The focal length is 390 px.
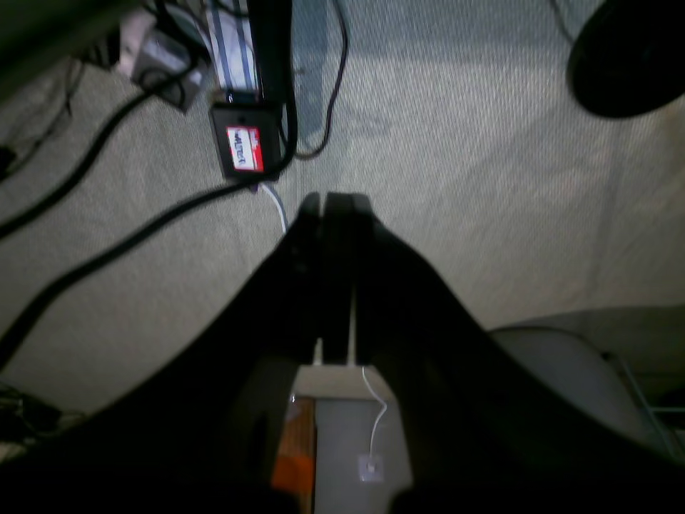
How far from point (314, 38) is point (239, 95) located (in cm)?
14.1

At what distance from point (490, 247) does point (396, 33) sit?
19.95 inches

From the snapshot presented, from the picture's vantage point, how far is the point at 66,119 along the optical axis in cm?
65.8

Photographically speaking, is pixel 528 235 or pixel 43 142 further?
pixel 528 235

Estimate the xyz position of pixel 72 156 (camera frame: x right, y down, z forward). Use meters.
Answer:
(-0.491, -0.182, 0.709)

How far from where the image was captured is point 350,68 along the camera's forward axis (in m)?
0.614

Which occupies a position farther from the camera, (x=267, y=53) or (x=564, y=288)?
(x=564, y=288)

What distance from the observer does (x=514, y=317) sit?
3.543ft

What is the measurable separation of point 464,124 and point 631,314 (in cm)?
82.5

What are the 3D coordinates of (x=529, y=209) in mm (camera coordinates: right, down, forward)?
(393, -99, 819)

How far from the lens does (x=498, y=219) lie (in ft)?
2.739

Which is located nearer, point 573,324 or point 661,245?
point 661,245

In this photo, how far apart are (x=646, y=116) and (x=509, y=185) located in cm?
24.7

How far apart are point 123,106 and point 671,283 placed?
1303mm

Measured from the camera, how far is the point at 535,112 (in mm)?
669

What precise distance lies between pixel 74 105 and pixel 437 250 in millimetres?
742

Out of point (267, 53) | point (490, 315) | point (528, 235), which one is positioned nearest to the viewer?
point (267, 53)

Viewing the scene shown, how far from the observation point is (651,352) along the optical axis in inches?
48.65

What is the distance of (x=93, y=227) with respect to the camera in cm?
82.4

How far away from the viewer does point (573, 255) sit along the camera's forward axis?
0.920 metres

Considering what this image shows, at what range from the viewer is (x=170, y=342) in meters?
1.115

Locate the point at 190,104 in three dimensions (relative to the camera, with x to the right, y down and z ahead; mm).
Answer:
(-238, -238, 611)

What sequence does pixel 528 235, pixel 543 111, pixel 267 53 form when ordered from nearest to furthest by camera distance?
1. pixel 267 53
2. pixel 543 111
3. pixel 528 235
